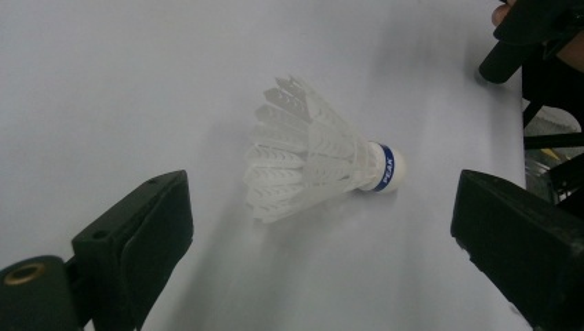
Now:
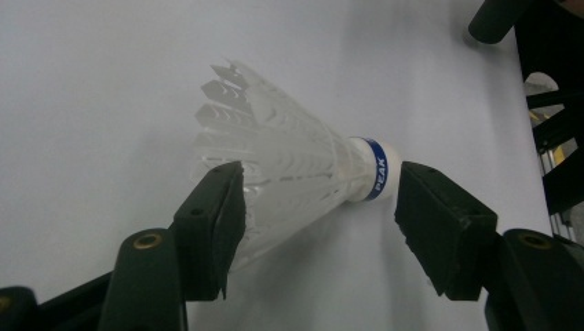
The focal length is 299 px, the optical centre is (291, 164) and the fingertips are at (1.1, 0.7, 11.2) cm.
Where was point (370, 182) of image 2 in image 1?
[379, 175]
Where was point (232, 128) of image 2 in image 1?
[280, 125]
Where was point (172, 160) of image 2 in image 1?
[233, 144]
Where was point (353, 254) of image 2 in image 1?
[361, 230]
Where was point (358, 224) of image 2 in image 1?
[368, 209]
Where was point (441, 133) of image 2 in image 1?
[445, 150]
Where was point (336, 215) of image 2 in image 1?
[351, 200]
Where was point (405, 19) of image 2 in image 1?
[426, 55]
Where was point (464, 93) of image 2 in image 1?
[469, 121]
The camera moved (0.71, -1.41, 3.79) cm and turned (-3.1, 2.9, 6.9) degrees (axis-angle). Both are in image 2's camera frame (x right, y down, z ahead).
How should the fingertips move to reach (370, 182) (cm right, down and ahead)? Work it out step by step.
Match in image 1: (379, 175)
Lens distortion: small
Corrected for the turn = (379, 175) rotated by (3.1, -2.9, -6.9) degrees = (363, 149)
Parallax in y = 149 - 182 = -33 px
Pixels from centre = 149 - 164 = -15 px
Depth = (focal length * move down - pixels from centre * move ahead) / parallax = (299 * (-1.41) - (-15) * 3.79) / (-33) = (-421.59 - (-56.85)) / (-33) = -364.74 / (-33) = 11.1 cm
Right of the camera = (x - centre x) * depth / focal length = (370 - 291) * 11.1 / 299 = 2.9 cm
Down from the camera = (y - centre y) * depth / focal length = (182 - 164) * 11.1 / 299 = 0.7 cm
From the fingertips = (right, down, depth) - fingertips = (2.9, 0.7, 11.1) - (1.1, 0.7, 11.2) = (1.8, 0.0, -0.1) cm
Between the fingers? yes
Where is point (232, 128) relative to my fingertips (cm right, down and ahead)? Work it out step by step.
Match in image 1: (280, 125)
Lens distortion: small
Corrected for the turn = (280, 125) rotated by (3.1, -2.9, -6.9) degrees = (259, 111)
Parallax in x = 259 - 232 = 27 px
Pixels from centre = 259 - 291 = -32 px
Depth = (focal length * move right - pixels from centre * move ahead) / parallax = (299 * 0.71 - (-32) * 3.79) / 27 = (212.29 - (-121.28)) / 27 = 333.57 / 27 = 12.4 cm
Right of the camera = (x - centre x) * depth / focal length = (232 - 291) * 12.4 / 299 = -2.4 cm
Down from the camera = (y - centre y) * depth / focal length = (128 - 164) * 12.4 / 299 = -1.5 cm
From the fingertips = (right, down, depth) - fingertips = (-2.4, -1.5, 12.4) - (1.1, 0.7, 11.2) = (-3.5, -2.2, 1.2) cm
Between the fingers? no
